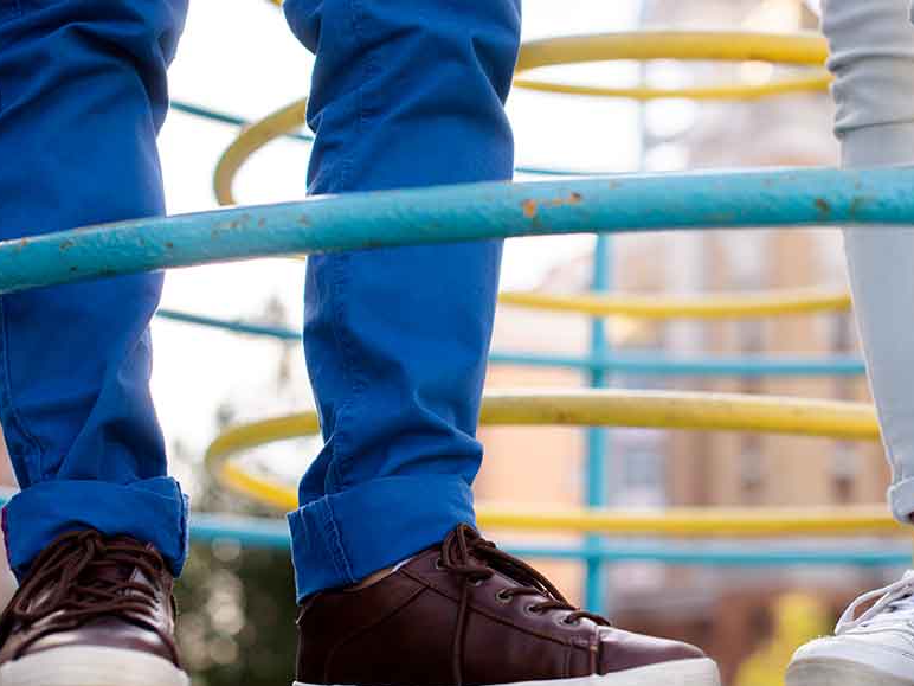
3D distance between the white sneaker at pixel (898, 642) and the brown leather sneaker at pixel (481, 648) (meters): 0.280
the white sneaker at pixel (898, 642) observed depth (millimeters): 1504
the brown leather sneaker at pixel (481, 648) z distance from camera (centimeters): 150.9
